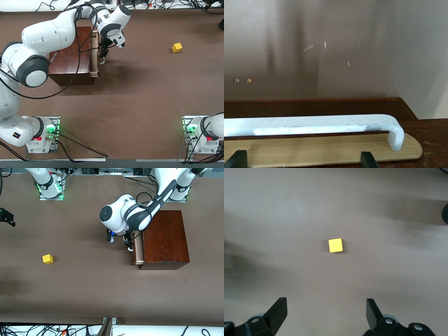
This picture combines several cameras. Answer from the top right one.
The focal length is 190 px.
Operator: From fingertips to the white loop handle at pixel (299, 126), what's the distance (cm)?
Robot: The white loop handle at pixel (299, 126) is located 3.5 cm from the end effector's fingertips.
